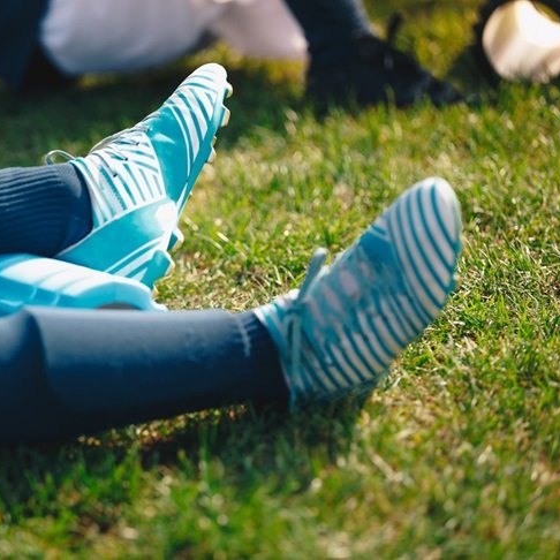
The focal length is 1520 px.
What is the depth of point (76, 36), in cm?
222.9
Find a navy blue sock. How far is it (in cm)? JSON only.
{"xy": [60, 371], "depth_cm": 123.1}
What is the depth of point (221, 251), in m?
1.692
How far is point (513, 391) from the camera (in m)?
1.364
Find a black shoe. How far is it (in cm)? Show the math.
Location: (373, 74)
Edges: (310, 66), (461, 96)
Size in pixels = √((461 − 310)² + (96 − 66)²) = 154 px
True size ≈ 21.0 cm
Depth = focal length × true size ÷ size in pixels = 1520 × 21.0 ÷ 154 = 207.3 cm
